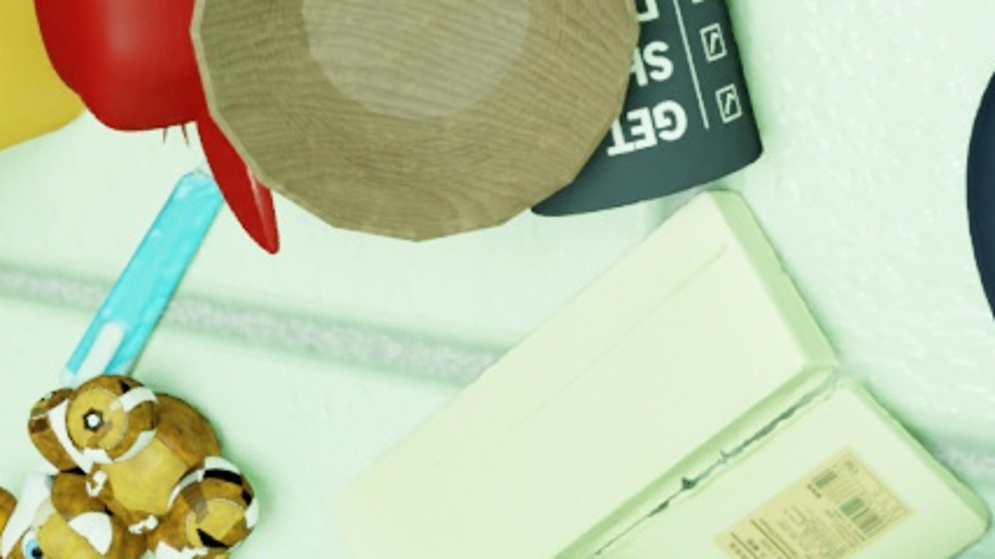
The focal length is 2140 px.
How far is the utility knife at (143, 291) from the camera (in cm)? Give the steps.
Edge pixels: (204, 169), (75, 387)
Actual size across the line of sight: about 8.8 cm
Size in the image = sqrt((204 - 75)^2 + (387 - 169)^2) = 253 px
Depth = focal length * actual size / size in the image = 2140 * 8.8 / 253 = 74.4 cm
